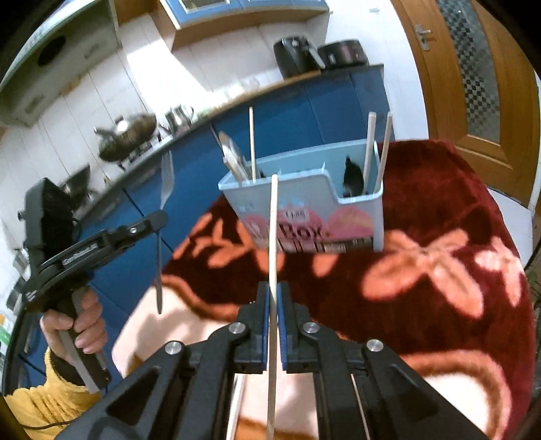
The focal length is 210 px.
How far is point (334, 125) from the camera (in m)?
0.927
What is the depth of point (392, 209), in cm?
25.3
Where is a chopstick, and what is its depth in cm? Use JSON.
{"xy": [382, 171], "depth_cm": 18.1}
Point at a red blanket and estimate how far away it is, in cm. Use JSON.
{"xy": [444, 295], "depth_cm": 14.1}
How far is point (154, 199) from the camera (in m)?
0.648
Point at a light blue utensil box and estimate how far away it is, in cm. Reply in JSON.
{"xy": [316, 219], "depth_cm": 22.0}
